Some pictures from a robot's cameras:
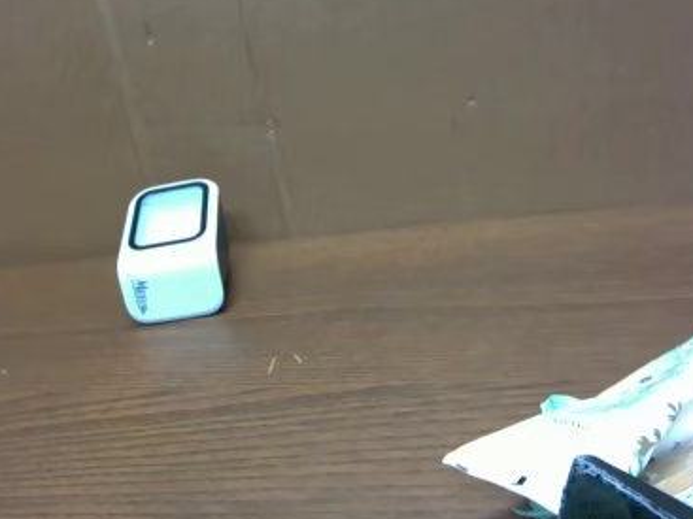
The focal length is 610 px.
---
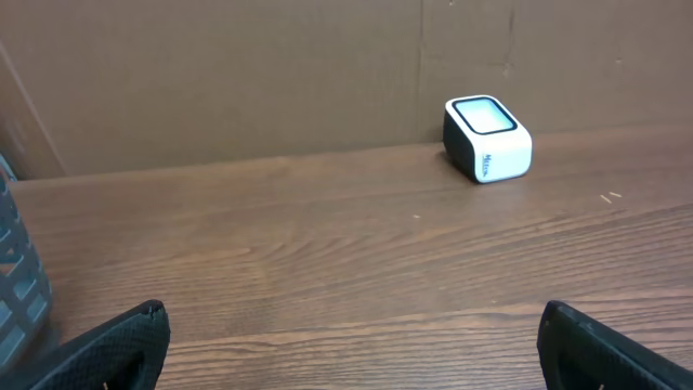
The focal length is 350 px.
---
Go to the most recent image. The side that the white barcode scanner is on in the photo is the right.
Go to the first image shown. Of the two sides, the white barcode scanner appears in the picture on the left.
